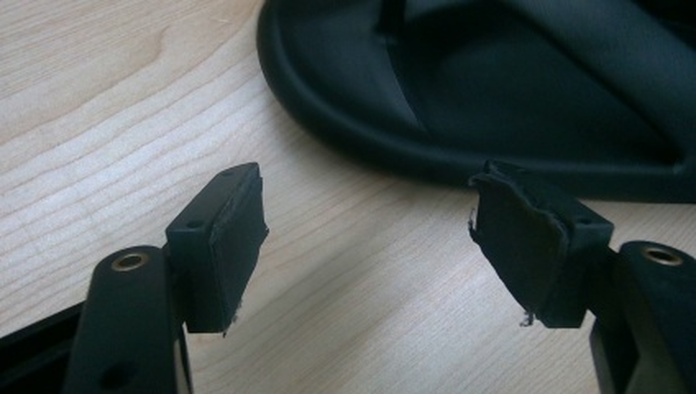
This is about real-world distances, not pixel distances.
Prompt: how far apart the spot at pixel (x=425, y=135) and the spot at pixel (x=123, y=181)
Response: 129 millimetres.

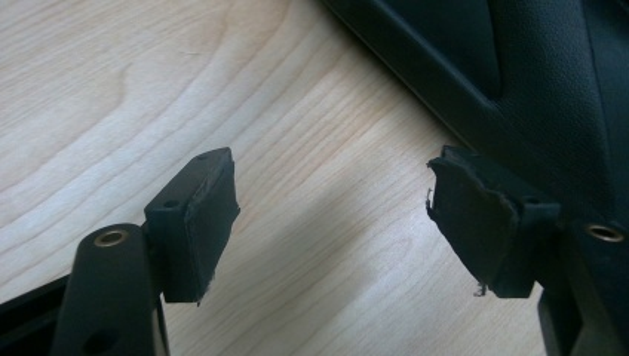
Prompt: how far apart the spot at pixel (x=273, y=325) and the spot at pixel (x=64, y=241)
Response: 85 millimetres.

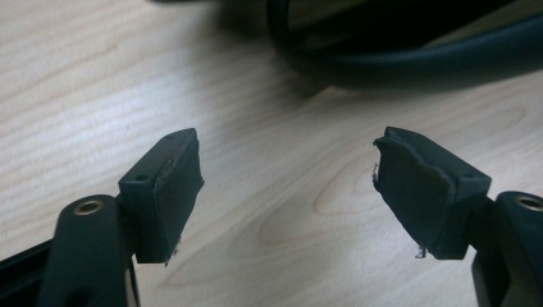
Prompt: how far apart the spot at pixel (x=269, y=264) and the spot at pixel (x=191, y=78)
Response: 105 millimetres.

